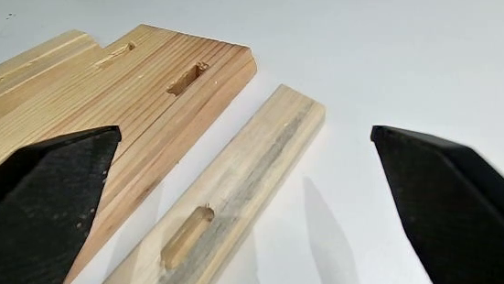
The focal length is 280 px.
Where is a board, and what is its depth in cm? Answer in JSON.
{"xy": [160, 281], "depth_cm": 11.5}
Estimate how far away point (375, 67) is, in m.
0.206
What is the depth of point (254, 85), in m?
0.214
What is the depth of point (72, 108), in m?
0.196
